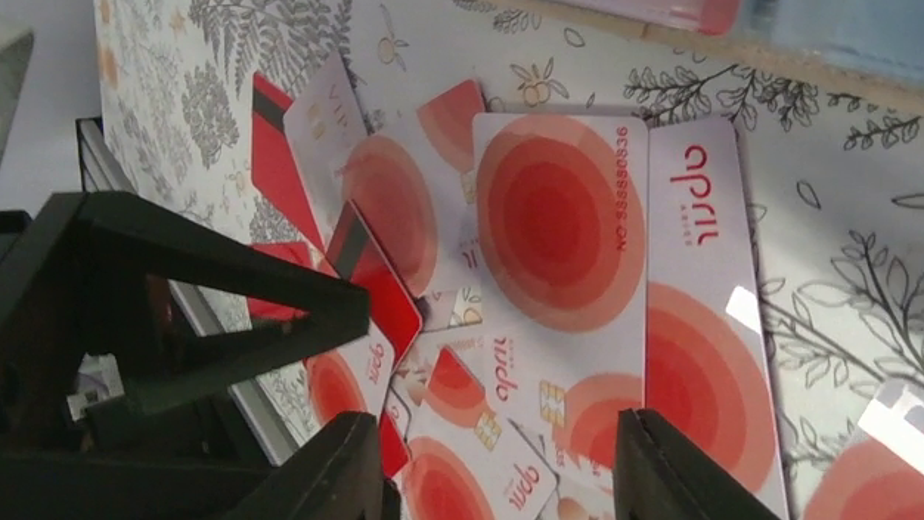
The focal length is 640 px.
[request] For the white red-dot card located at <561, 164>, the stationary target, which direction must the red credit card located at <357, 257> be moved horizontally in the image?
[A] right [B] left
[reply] A
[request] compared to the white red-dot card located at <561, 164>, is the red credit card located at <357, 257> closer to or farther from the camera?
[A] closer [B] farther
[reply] B
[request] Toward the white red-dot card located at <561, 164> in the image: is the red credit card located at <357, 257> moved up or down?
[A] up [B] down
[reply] A
